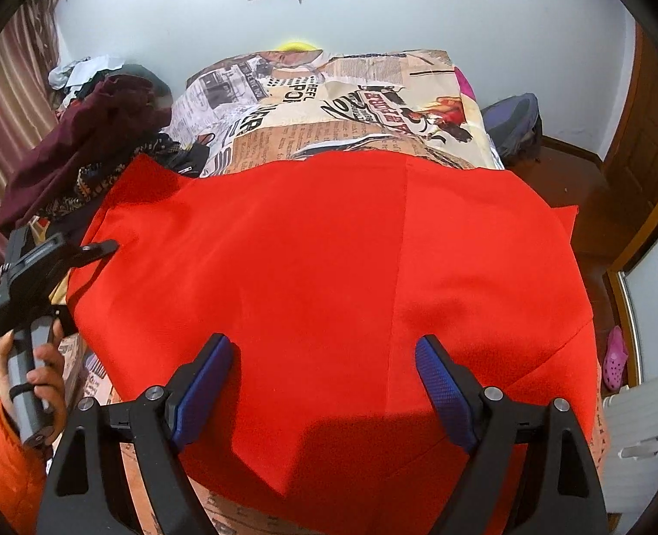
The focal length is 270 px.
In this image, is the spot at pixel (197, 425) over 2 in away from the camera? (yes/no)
yes
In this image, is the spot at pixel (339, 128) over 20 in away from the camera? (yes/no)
no
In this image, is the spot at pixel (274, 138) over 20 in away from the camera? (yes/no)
no
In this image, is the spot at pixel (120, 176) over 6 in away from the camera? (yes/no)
yes
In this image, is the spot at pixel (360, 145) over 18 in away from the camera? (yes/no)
no
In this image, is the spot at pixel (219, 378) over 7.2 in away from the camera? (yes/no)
no
